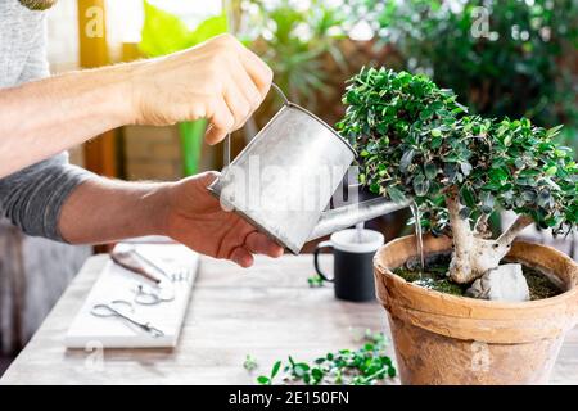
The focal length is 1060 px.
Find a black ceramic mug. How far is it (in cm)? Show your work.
Location: (352, 263)
Edges: (351, 299), (352, 229)
Apparent size = √((352 − 351)² + (299 − 229)²) = 70 px
True size ≈ 10.0 cm
Depth = focal length × true size ÷ apparent size = 1060 × 10.0 ÷ 70 = 151.4 cm
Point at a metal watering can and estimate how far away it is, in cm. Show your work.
Location: (293, 180)
Edges: (226, 152), (406, 206)
Apparent size = √((406 − 226)² + (206 − 152)²) = 188 px
True size ≈ 19.2 cm
Depth = focal length × true size ÷ apparent size = 1060 × 19.2 ÷ 188 = 108.3 cm
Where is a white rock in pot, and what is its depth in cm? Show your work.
Location: (501, 284)
Edges: (466, 290), (527, 283)
Apparent size = √((527 − 466)² + (290 − 283)²) = 61 px
True size ≈ 6.7 cm
Depth = focal length × true size ÷ apparent size = 1060 × 6.7 ÷ 61 = 116.4 cm
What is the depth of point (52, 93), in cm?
110.0
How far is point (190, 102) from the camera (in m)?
1.09
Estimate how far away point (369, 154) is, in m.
1.17
